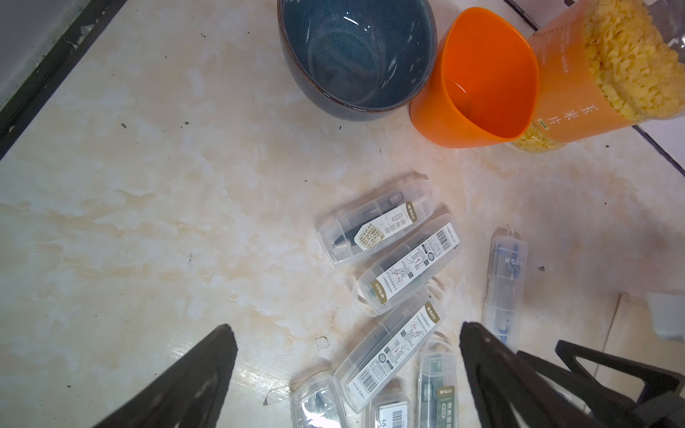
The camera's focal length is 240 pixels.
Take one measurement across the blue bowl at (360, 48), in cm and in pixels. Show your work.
Actual span: about 12.8 cm
Edge pixels: (286, 60), (435, 60)
Apparent span = 435 - 286 = 149 px
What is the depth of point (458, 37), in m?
0.239
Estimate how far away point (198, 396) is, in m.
0.079
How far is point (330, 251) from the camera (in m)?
0.228
